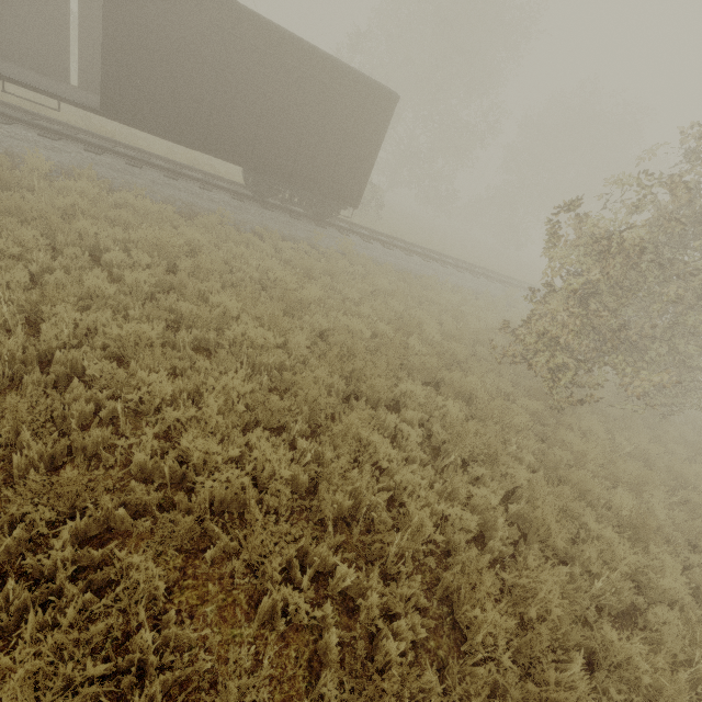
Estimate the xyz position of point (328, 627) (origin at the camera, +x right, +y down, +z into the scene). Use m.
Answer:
(-0.20, 2.41, 3.06)

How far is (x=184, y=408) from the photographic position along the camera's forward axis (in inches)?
176

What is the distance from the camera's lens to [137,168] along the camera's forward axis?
10.7 metres

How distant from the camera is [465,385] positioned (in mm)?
7020

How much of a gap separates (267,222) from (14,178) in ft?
20.3

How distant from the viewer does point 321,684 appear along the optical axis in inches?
105

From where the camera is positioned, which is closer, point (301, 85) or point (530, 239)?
point (301, 85)

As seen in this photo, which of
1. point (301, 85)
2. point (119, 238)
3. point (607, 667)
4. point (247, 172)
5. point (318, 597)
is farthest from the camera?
point (247, 172)

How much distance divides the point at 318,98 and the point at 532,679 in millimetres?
13328

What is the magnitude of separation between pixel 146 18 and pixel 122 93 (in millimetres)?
1848

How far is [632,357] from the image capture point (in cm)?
793

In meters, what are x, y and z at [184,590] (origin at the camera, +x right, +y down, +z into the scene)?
(-1.42, 2.05, 3.00)

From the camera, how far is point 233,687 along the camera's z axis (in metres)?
2.26

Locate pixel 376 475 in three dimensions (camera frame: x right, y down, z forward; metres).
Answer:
(0.34, 1.62, 4.58)

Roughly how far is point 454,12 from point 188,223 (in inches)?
969

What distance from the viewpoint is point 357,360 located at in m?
6.19

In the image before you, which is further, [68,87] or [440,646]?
[68,87]

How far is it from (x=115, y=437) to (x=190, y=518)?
1.50 m

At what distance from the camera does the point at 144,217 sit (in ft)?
28.8

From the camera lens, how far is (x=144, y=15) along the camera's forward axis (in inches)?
340

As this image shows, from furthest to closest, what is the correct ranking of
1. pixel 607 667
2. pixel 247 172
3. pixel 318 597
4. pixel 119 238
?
pixel 247 172 → pixel 119 238 → pixel 607 667 → pixel 318 597

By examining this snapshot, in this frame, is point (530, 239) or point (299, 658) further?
point (530, 239)
